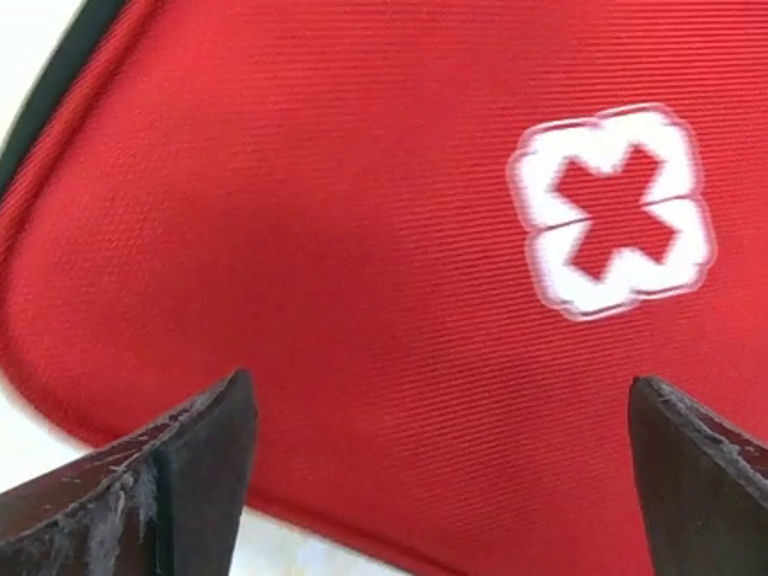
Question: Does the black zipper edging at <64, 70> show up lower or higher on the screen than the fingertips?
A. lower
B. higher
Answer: B. higher

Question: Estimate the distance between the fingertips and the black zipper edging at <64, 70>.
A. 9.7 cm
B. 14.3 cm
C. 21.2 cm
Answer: A. 9.7 cm

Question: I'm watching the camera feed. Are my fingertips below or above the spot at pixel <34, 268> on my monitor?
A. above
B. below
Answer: B. below

